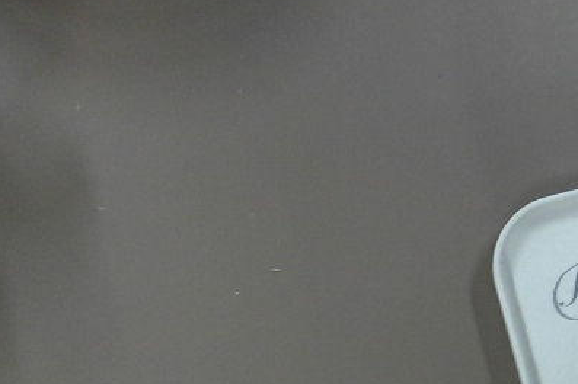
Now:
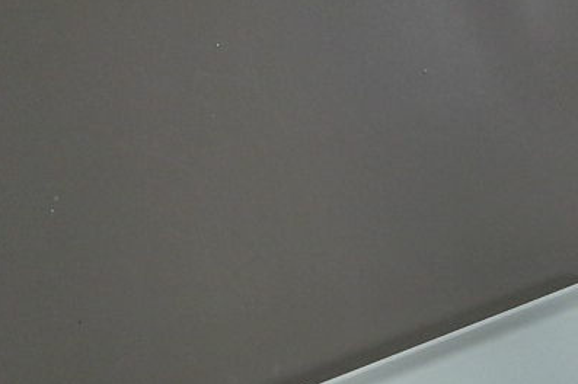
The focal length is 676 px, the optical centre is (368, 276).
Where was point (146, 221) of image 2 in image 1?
out of view
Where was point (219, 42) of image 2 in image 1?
out of view
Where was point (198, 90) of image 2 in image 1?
out of view
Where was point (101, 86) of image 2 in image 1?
out of view
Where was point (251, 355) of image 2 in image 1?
out of view
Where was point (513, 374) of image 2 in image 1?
out of view
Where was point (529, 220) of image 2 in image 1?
out of view
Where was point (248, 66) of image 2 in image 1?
out of view
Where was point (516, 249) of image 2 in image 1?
out of view
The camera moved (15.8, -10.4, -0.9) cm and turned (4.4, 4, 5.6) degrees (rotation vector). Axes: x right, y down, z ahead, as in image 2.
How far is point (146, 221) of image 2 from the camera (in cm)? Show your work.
Match in image 1: out of view, so can't triangulate
Estimated depth ~ 37.8 cm
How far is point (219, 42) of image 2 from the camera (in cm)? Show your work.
Match in image 1: out of view, so can't triangulate
Estimated depth ~ 40.1 cm
